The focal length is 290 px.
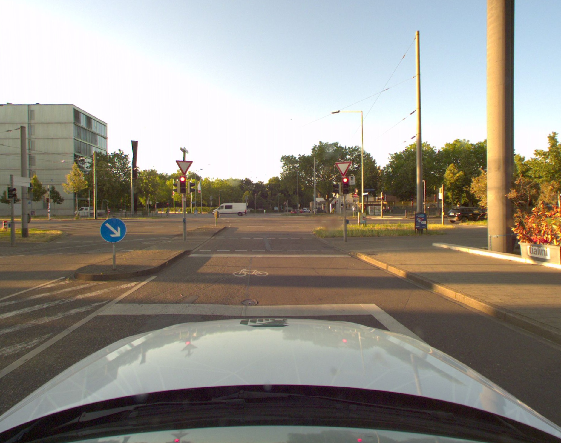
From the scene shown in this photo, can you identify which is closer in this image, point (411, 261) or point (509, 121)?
point (411, 261)

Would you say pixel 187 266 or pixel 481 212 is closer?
pixel 187 266

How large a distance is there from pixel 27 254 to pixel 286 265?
1091 centimetres

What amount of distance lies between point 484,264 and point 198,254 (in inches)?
328

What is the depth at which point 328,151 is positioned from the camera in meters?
64.8

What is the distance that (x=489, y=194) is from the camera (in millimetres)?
9970

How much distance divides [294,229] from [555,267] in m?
16.2

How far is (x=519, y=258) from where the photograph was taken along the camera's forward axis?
8326mm

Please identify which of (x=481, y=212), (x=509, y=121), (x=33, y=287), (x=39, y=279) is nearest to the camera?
(x=33, y=287)

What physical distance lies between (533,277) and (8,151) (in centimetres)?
9149

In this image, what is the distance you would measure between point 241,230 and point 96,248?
10.7 metres

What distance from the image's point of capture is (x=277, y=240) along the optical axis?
15102 millimetres

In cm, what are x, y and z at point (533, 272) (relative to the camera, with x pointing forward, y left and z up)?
(671, -539, -108)

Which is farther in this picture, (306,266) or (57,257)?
(57,257)

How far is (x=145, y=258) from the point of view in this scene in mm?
8464

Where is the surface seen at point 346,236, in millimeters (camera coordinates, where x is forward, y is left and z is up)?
(16806, -3628, -816)

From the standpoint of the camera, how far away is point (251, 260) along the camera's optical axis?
9.12 m

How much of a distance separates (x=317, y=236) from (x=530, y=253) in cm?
1020

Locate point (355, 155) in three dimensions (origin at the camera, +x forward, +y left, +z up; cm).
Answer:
(7044, -1752, 1576)

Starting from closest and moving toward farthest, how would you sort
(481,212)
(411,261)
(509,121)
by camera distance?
(411,261), (509,121), (481,212)

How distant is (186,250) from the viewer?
1020cm

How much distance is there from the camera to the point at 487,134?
9960 mm

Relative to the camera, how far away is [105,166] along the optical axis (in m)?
60.4
